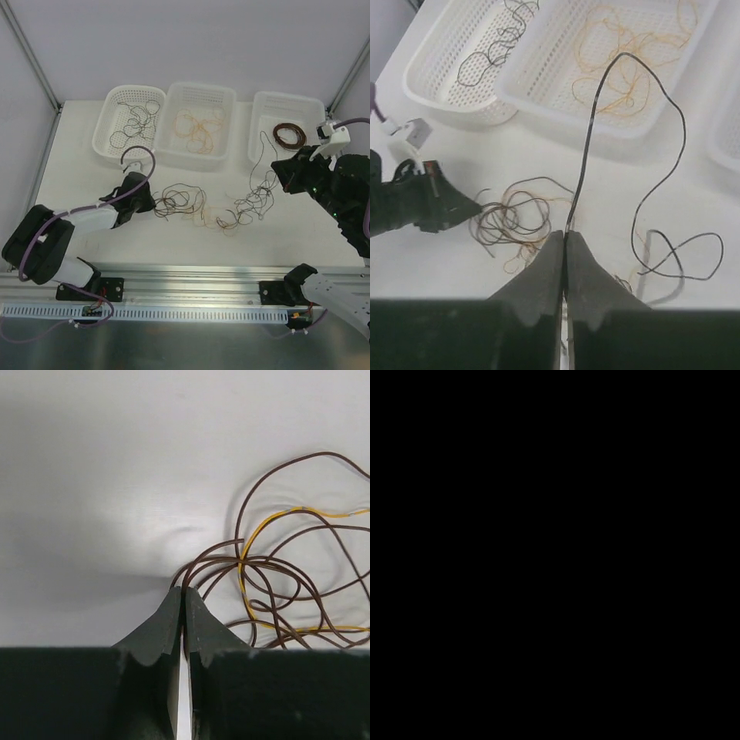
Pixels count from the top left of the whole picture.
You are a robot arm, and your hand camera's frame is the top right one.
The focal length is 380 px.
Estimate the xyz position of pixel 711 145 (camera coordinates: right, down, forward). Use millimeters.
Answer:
(181, -46, 432)

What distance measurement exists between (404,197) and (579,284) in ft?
1.465

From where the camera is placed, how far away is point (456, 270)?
0.592 m

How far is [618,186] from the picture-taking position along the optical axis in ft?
1.842

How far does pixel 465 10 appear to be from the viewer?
776 mm

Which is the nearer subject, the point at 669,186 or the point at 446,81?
the point at 669,186

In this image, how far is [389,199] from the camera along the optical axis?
0.475 meters

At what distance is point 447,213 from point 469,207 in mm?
45

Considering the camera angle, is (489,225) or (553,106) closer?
(489,225)

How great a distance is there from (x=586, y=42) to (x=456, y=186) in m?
0.350

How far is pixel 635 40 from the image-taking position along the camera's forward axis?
0.658 m

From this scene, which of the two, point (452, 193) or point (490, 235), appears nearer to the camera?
point (452, 193)

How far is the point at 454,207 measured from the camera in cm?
54.1

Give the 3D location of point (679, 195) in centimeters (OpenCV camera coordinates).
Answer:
(17.5, 1.5, 52.4)

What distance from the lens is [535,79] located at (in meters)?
0.636

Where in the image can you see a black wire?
(589, 133)

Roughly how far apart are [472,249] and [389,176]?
0.258 metres

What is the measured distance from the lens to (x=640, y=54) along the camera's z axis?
64.2 cm
